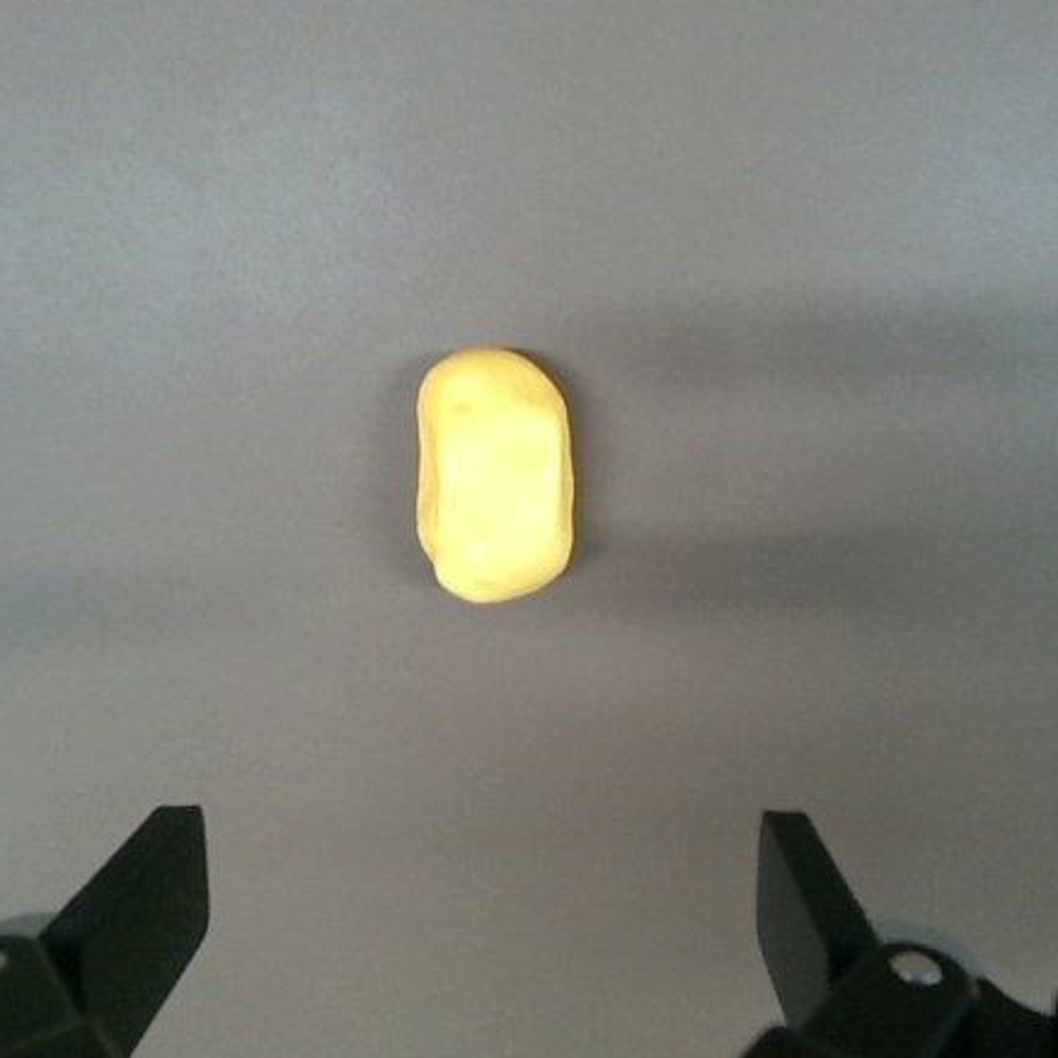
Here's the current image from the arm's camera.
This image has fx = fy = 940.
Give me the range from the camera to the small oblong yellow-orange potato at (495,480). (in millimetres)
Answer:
Its depth is about 307 millimetres.
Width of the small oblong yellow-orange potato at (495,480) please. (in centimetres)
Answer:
About 5.1 centimetres across.
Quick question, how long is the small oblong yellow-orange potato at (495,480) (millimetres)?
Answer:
I'd say 85 millimetres.
